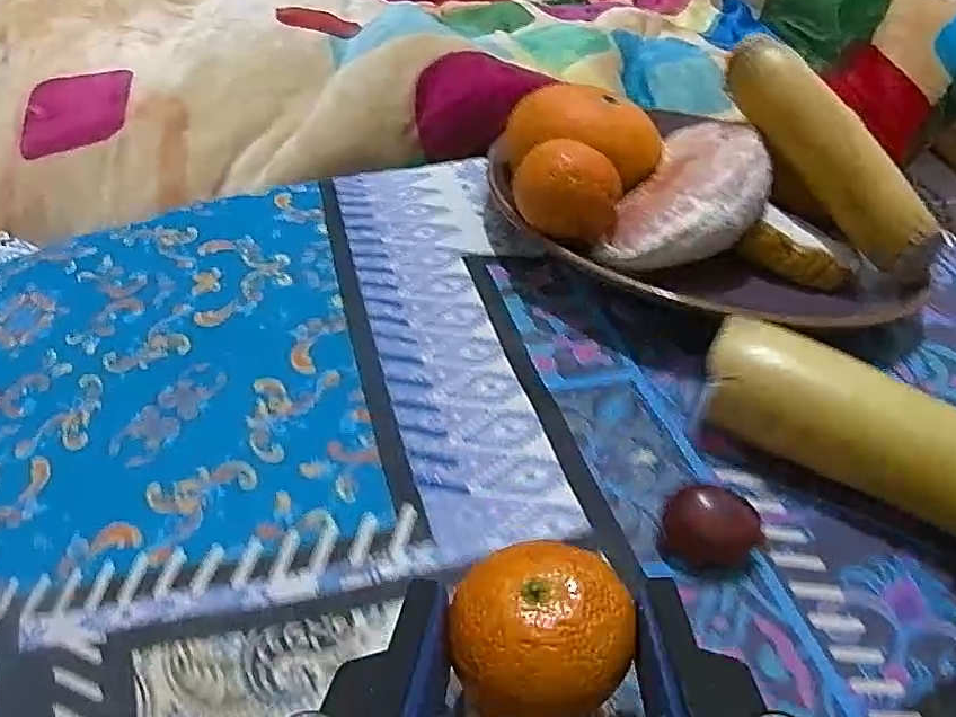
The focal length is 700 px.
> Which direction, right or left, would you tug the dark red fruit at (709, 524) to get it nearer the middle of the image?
left
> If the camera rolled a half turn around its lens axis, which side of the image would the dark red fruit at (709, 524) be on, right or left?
left
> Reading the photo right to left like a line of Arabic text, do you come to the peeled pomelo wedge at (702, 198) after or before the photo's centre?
before
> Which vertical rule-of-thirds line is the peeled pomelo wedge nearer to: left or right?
right
